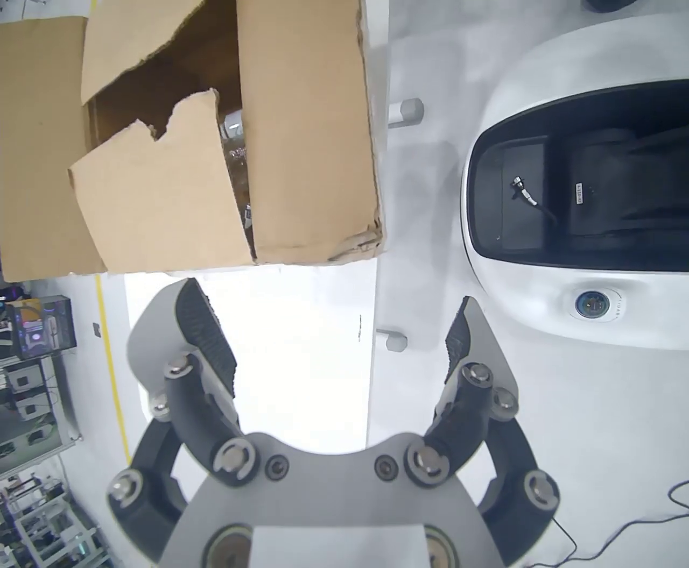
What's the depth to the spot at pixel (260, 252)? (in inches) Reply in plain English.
Measured from the camera, the spot at pixel (260, 252) is 7.3 inches away.
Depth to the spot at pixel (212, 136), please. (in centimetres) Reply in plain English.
The range from the camera to the spot at pixel (212, 136) is 16.9 centimetres.
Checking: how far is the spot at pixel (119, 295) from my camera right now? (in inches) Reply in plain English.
Along the camera's viewing axis, the spot at pixel (119, 295) is 69.7 inches out.
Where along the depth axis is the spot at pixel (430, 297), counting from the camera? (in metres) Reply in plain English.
In camera coordinates, the spot at pixel (430, 297) has a depth of 0.866 metres.
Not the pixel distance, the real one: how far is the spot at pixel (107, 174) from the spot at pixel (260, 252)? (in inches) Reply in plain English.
The vector from the spot at pixel (107, 174) to the spot at pixel (260, 252) has a length of 7.4 inches.
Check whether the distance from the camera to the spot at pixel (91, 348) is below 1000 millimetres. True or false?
false
